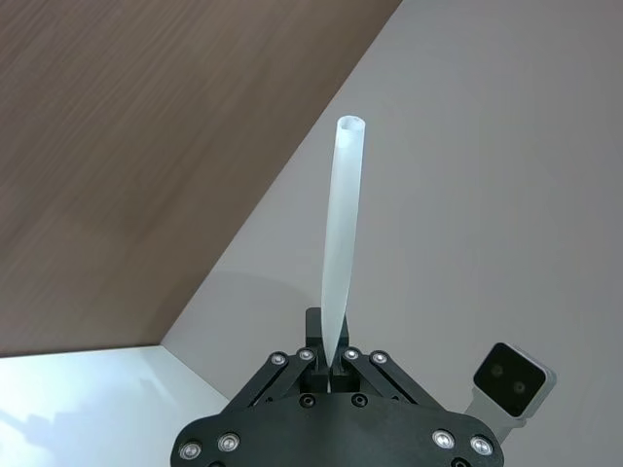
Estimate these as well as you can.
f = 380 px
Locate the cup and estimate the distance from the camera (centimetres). not in the image
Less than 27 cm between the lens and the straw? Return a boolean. true
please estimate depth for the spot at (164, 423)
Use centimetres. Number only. 55.5
